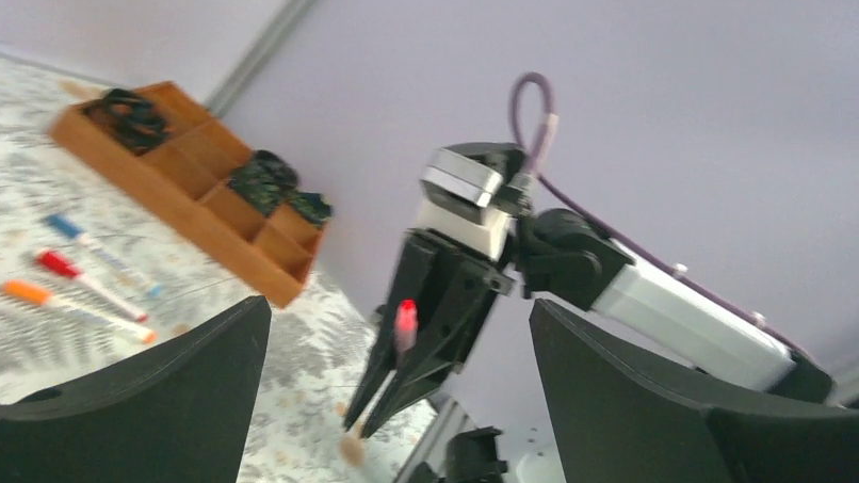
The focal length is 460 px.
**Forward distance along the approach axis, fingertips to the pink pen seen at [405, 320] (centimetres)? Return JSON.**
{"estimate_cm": 6.3}

